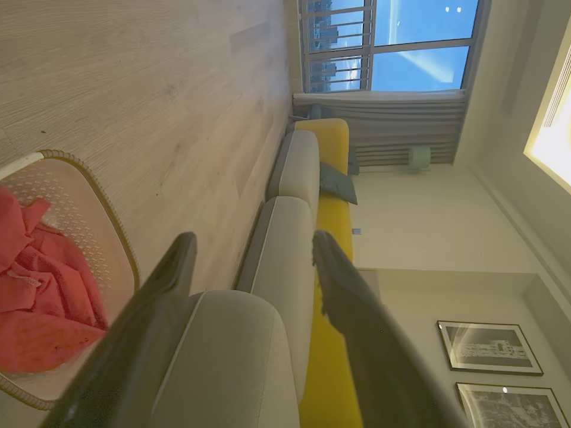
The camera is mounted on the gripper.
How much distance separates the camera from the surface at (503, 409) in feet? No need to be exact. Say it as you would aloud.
seven feet
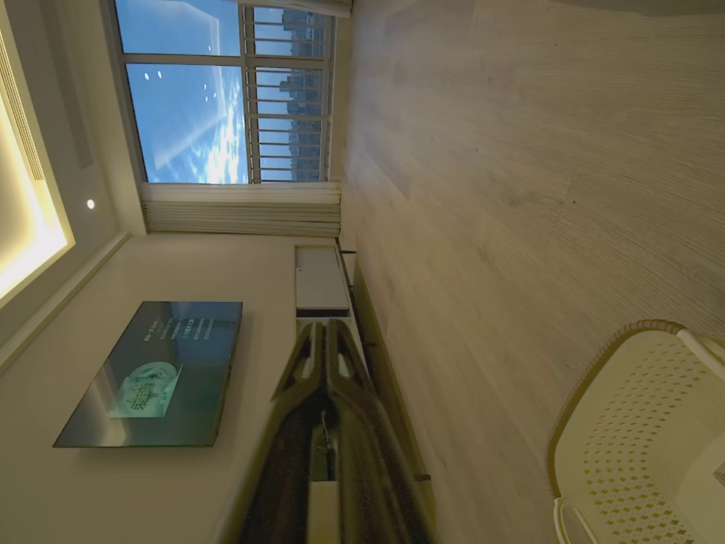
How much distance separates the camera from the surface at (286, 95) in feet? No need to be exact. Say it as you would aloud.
thirteen feet
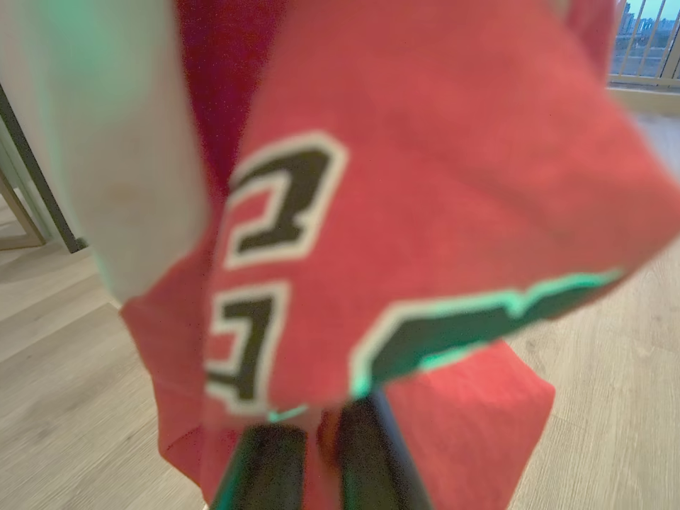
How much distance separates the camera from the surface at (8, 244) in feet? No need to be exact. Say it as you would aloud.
four feet
